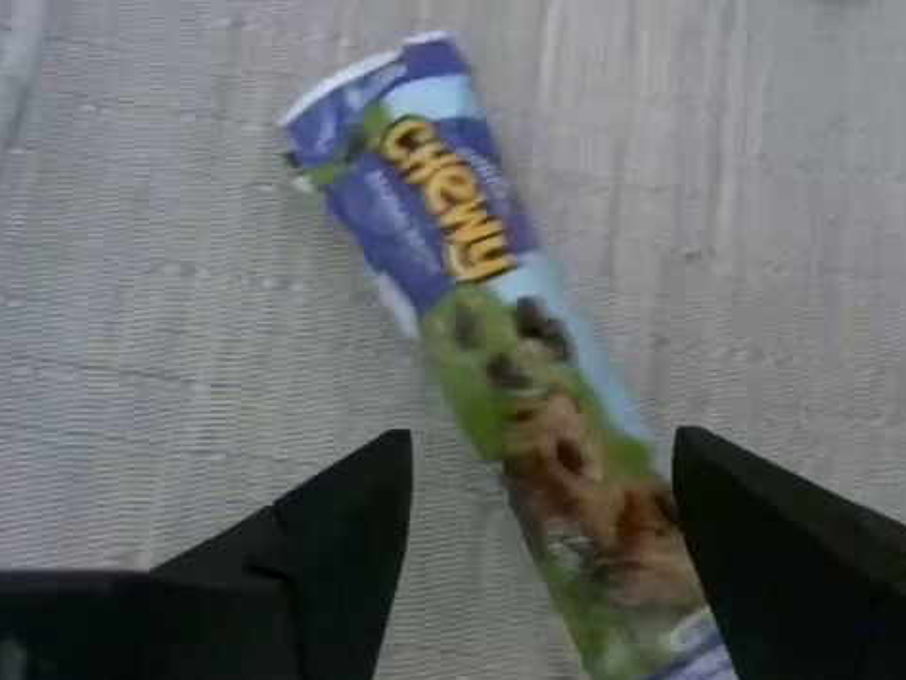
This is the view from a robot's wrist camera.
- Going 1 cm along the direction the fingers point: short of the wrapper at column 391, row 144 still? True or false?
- True
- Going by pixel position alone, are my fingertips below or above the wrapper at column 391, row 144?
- Below
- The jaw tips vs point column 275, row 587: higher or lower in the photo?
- Higher
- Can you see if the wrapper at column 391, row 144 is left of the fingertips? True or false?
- True
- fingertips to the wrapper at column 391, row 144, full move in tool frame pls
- Left by 2.9 cm, up by 5.2 cm, forward by 2.5 cm
